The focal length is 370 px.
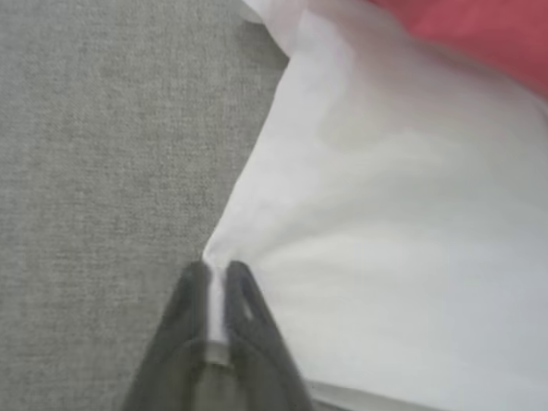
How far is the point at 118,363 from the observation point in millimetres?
80

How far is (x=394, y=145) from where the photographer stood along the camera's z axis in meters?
0.12

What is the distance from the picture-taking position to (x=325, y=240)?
0.10 m

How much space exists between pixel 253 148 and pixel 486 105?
0.244ft

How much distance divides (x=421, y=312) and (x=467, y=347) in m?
0.01

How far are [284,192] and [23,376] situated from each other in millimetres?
80

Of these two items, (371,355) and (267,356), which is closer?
(267,356)

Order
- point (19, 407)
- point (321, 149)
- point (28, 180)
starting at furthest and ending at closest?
point (321, 149) → point (28, 180) → point (19, 407)

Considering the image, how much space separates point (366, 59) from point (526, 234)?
0.07 m

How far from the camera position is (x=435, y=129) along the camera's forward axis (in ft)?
0.40

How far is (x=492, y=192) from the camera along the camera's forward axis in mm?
120

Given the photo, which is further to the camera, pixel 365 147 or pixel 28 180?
pixel 365 147

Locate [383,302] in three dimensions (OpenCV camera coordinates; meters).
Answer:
(0.029, 0.026, 0.102)

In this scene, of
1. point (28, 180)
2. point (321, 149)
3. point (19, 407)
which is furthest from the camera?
point (321, 149)

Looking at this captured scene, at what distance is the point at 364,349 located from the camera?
0.10 meters

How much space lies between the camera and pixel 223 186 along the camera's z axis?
10.6 cm

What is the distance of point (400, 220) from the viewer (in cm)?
11.1

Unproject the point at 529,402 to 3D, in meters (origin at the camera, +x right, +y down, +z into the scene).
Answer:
(0.066, 0.051, 0.100)

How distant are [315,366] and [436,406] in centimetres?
3.3

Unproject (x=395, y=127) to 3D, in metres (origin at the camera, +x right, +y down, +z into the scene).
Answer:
(0.036, -0.023, 0.120)

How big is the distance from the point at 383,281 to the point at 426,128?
5.0cm

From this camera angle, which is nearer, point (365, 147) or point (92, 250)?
point (92, 250)

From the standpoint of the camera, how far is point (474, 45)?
0.319ft
